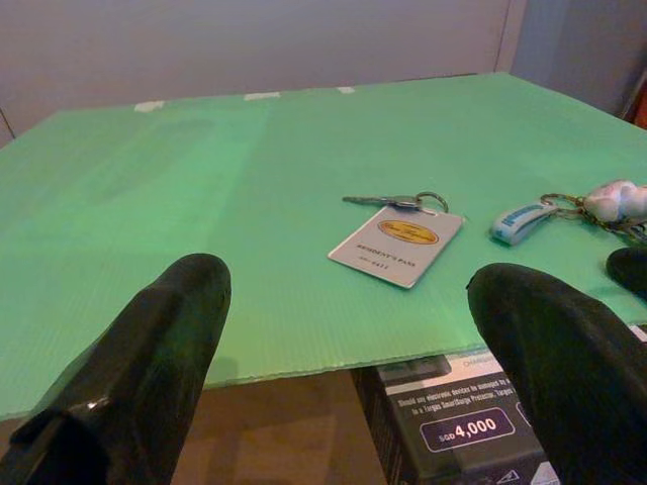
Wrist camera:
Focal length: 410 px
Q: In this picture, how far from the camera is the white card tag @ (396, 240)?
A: approx. 9.6 inches
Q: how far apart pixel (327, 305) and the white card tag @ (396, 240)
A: approx. 2.6 inches
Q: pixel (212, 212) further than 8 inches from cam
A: yes
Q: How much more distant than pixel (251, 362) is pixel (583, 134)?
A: approx. 8.4 inches
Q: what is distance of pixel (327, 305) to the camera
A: approx. 8.0 inches
